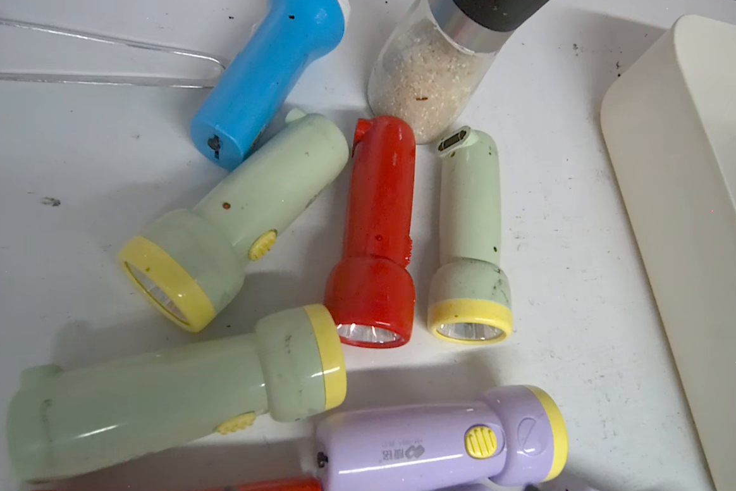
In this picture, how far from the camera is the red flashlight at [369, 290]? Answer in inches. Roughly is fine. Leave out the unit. 8
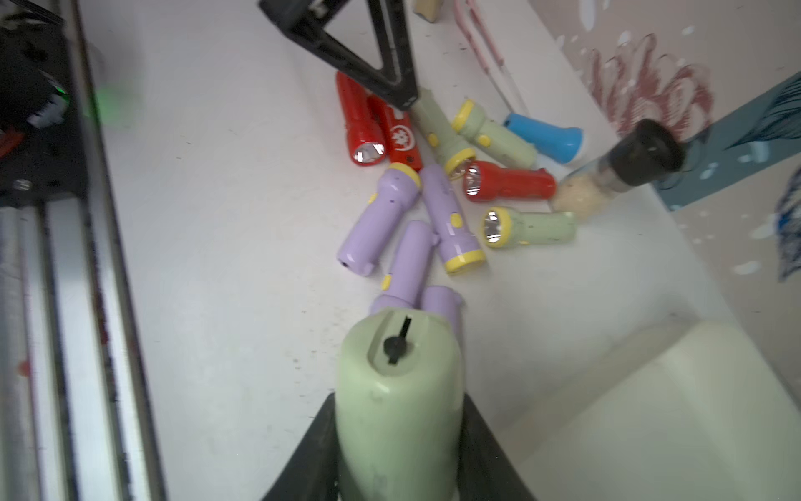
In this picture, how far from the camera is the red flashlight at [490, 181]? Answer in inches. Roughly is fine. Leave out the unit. 13
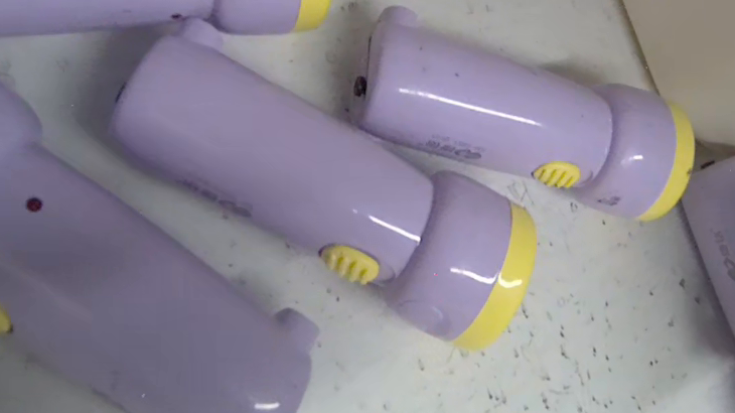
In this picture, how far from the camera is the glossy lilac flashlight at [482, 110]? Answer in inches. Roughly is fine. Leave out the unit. 9
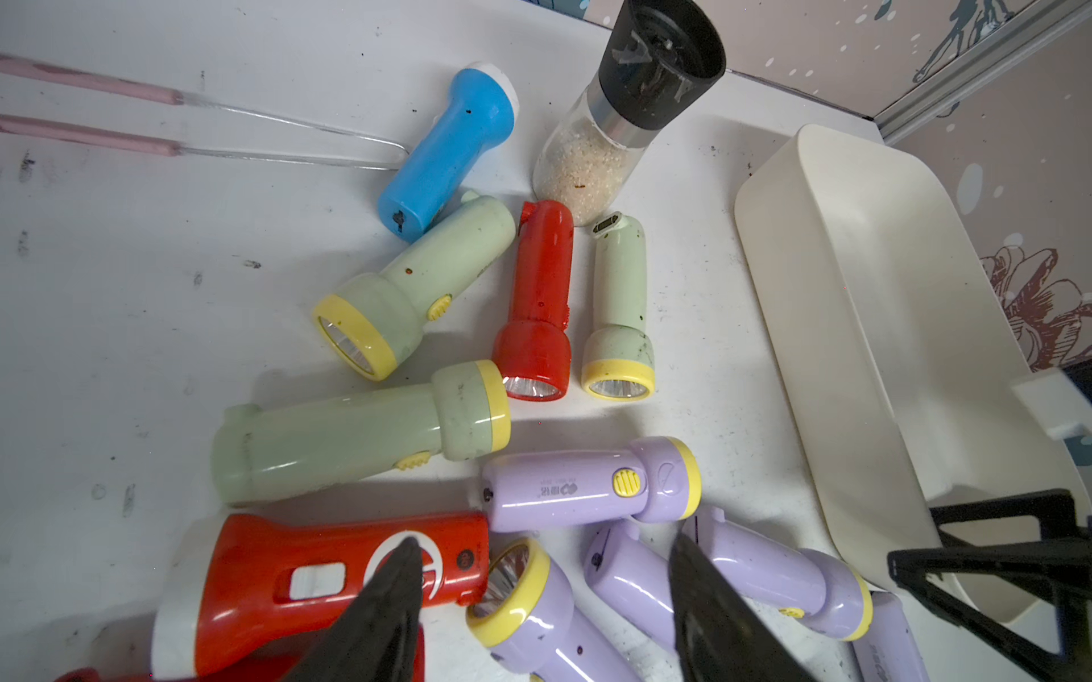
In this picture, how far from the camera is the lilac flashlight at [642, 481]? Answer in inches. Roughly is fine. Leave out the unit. 8
